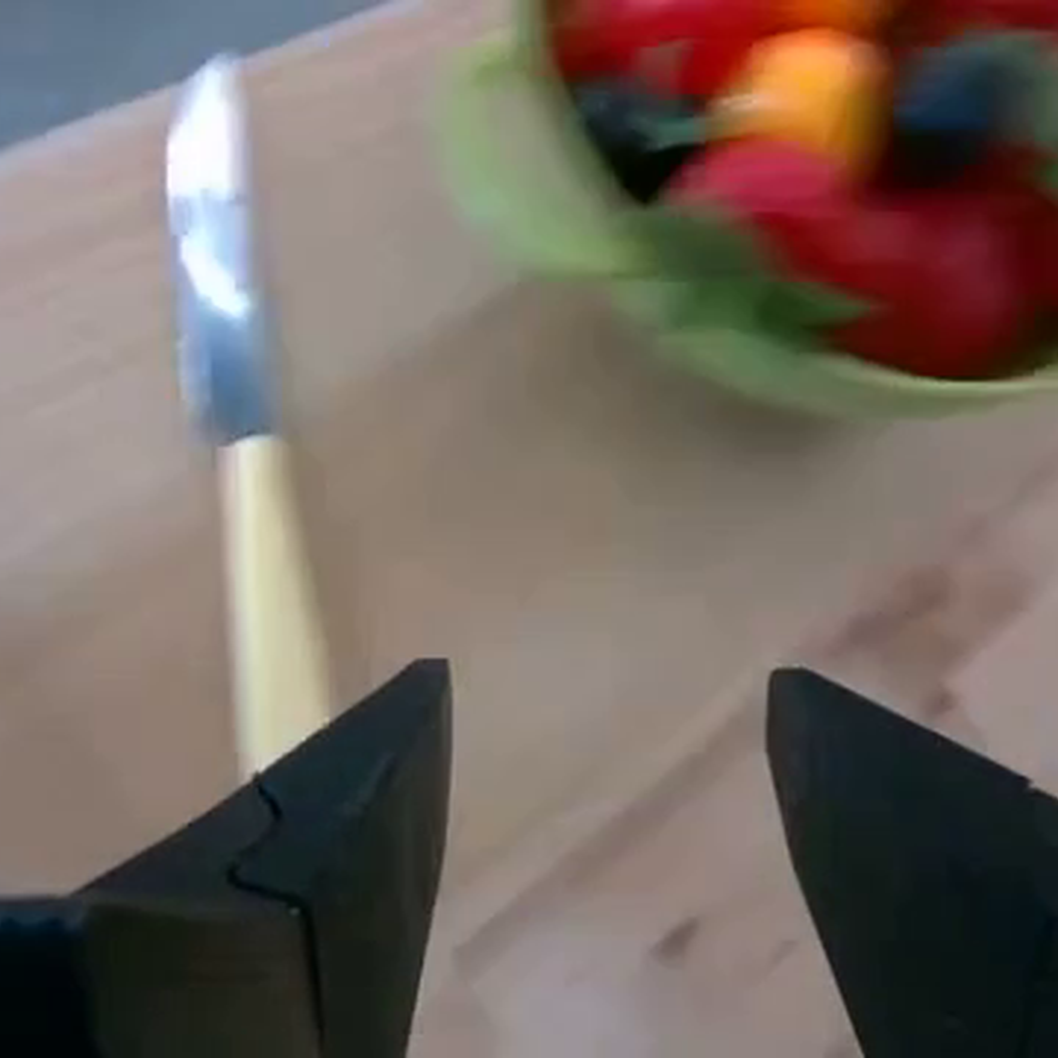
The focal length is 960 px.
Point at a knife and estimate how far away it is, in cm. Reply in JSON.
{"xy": [277, 650], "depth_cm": 19.9}
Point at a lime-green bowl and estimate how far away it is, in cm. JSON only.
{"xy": [533, 192], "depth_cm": 16.2}
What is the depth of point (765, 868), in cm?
35.5
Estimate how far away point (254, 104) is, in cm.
24.0
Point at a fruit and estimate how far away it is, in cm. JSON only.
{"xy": [800, 98], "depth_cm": 16.5}
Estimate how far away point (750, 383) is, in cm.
17.5
